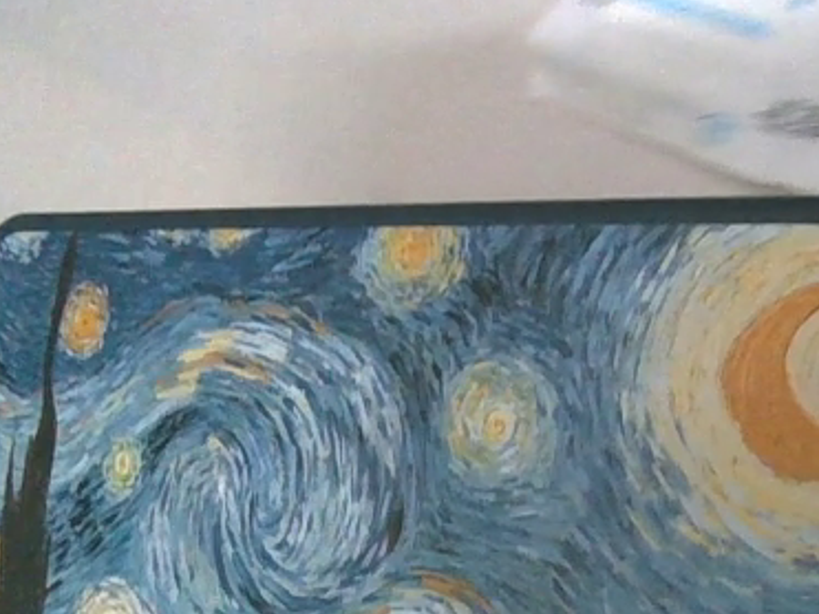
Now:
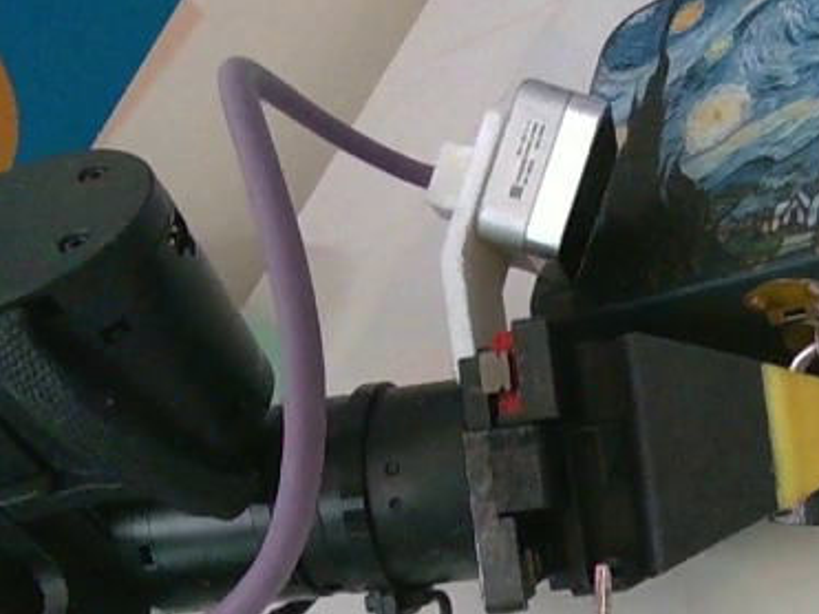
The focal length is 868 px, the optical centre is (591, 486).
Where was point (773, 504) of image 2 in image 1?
out of view
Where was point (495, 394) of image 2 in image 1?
moved
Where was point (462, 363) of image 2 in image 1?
moved
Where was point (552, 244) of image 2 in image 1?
moved
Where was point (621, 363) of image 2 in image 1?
moved
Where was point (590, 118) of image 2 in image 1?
moved
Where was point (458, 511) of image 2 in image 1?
out of view
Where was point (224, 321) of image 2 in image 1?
moved
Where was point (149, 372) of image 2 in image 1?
moved
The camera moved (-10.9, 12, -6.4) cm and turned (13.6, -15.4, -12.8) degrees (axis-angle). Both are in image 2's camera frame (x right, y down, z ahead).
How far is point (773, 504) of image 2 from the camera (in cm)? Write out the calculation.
In image 1: out of view, so can't triangulate
Estimated depth ≈ 20.9 cm
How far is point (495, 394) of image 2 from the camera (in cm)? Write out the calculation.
In image 1: it moved, so can't triangulate
Estimated depth ≈ 19.8 cm
